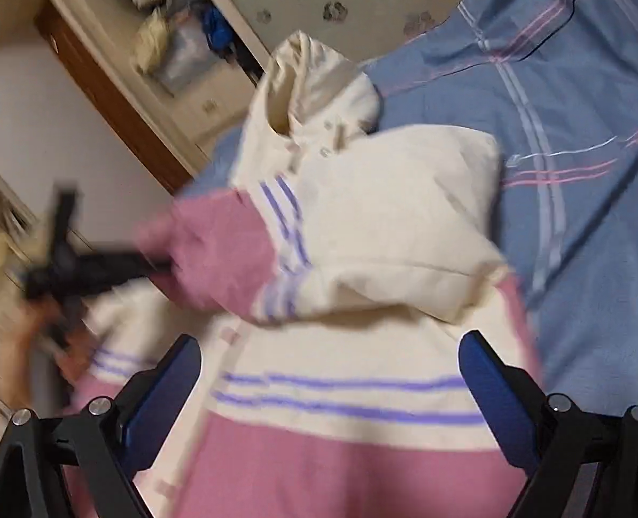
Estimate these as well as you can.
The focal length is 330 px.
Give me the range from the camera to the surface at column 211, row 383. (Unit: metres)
0.279
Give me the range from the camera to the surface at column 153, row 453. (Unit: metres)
0.072
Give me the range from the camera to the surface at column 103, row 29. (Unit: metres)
0.902
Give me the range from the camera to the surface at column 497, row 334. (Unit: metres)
0.177
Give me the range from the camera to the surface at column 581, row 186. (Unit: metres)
0.207
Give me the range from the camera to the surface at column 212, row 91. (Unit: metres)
1.112
